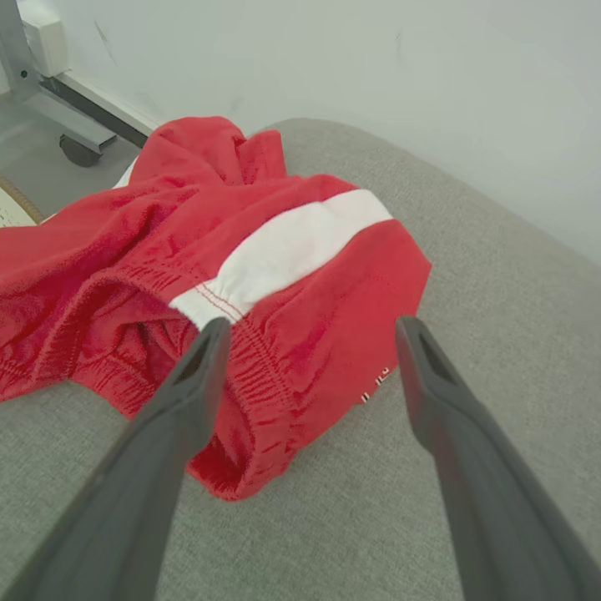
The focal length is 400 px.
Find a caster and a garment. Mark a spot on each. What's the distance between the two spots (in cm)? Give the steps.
Caster: pixel (83, 157), depth ≈ 71.7 cm
Garment: pixel (257, 247), depth ≈ 16.5 cm
Gap in the image plane ≈ 46.8 cm
Depth gap = 71.7 - 16.5 = 55.2 cm
Straight-line distance = √(gap in the image plane² + depth gap²) = √(46.8² + 55.2²) = 72.4 cm
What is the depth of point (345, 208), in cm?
19.0
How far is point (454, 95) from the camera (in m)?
0.43
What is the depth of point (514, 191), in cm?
46.0
